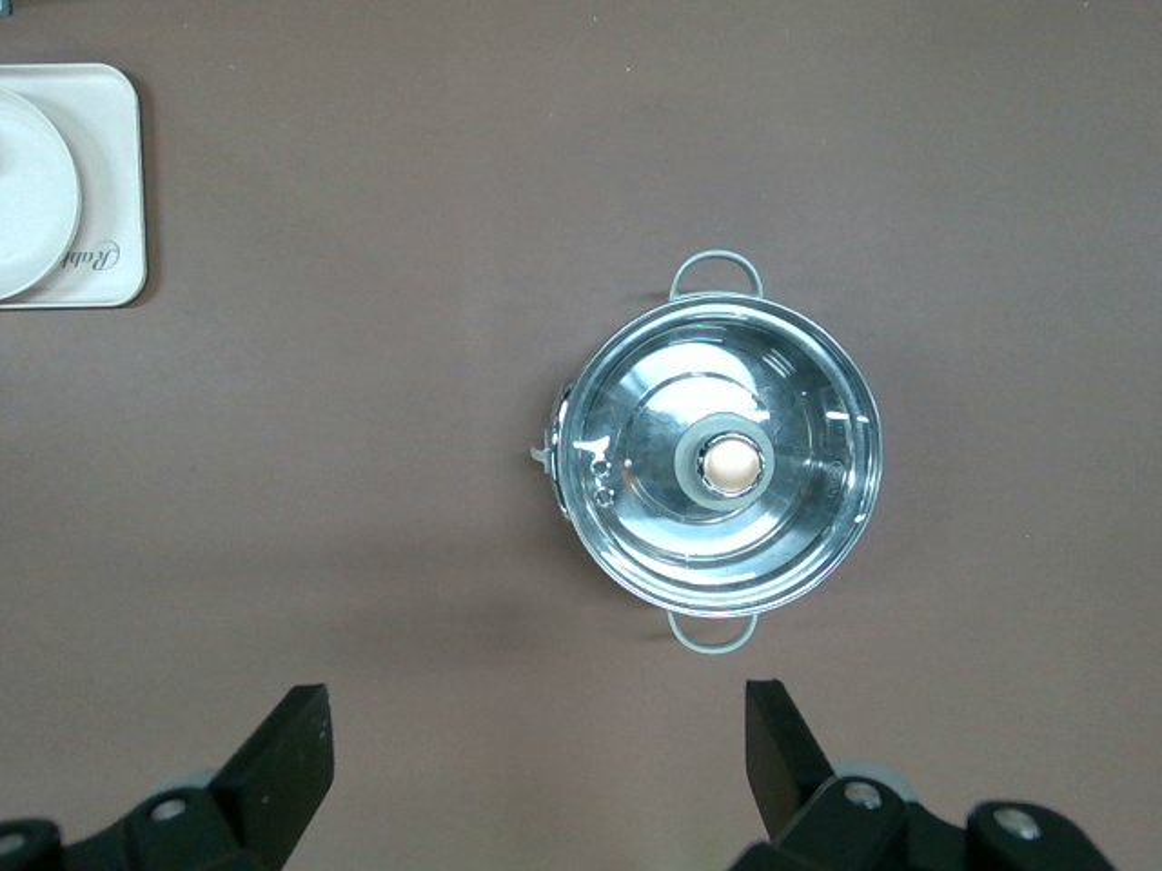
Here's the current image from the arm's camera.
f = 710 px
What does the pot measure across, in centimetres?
Approx. 24.3 centimeters.
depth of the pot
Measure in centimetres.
Approx. 47.5 centimeters.
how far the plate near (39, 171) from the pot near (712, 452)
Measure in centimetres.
Approx. 67.1 centimeters.
